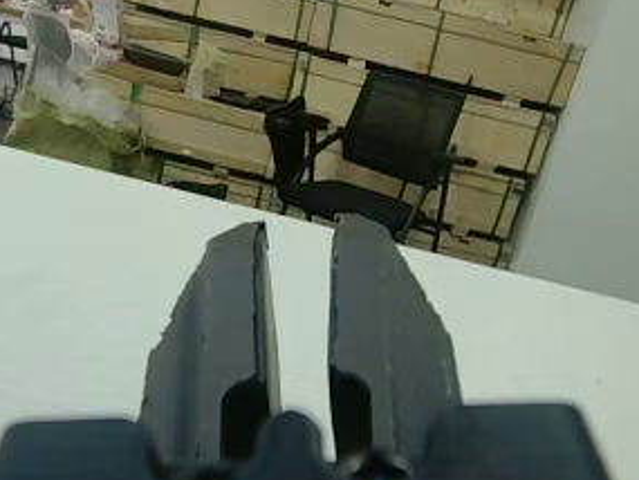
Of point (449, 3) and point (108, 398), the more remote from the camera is point (449, 3).
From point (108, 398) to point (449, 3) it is 8.1 feet.
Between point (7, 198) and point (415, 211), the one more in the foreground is point (7, 198).
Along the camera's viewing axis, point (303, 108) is 8.1 feet out.
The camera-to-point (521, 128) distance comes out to 8.2 feet.
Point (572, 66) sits 8.0 feet from the camera.
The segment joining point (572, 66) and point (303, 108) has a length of 3.2 feet.
